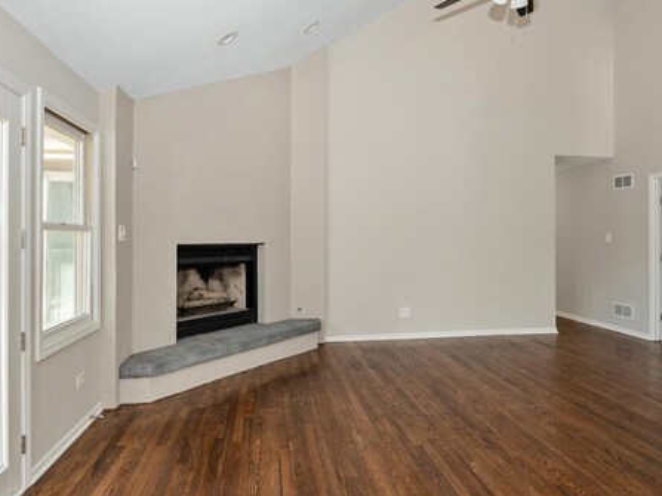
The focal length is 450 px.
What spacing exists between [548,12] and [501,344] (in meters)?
4.25

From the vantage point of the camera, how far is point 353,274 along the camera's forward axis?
5410 mm

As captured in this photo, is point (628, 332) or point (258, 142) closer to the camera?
point (258, 142)

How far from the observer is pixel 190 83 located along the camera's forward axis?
3.97 meters

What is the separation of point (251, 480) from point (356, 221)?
3475 mm

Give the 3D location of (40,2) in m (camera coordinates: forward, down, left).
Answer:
(2.10, -1.15, 1.35)

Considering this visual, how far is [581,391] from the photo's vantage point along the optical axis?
11.9ft

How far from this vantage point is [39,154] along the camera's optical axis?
95.2 inches

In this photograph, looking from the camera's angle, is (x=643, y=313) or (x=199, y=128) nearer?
(x=199, y=128)

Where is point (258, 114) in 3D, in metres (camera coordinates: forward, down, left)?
(4.68, -1.40, 0.75)

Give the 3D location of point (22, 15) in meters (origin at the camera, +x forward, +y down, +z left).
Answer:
(2.16, -1.11, 1.47)

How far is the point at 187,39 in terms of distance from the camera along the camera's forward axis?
3.08 metres

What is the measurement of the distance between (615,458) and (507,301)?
10.7ft

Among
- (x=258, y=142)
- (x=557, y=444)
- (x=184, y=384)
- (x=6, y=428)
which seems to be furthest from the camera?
(x=258, y=142)

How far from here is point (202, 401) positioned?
3474 mm

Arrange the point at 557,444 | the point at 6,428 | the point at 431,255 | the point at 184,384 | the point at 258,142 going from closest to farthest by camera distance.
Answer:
1. the point at 6,428
2. the point at 557,444
3. the point at 184,384
4. the point at 258,142
5. the point at 431,255

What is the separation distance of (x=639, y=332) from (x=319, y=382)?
428cm

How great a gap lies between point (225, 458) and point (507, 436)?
171 centimetres

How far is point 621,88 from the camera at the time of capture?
224 inches

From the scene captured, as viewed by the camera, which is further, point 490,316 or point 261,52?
point 490,316

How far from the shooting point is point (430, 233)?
553 centimetres

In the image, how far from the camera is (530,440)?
2.76m

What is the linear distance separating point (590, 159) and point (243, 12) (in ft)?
16.6
